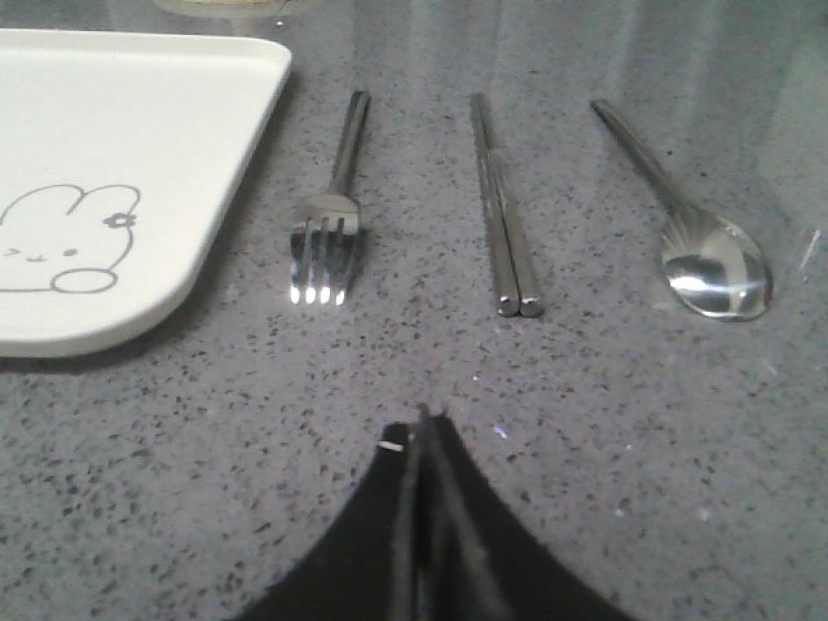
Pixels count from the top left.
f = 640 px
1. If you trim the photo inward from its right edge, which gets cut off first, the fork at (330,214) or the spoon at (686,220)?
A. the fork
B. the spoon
B. the spoon
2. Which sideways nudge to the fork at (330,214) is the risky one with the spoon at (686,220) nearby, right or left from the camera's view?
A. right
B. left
A. right
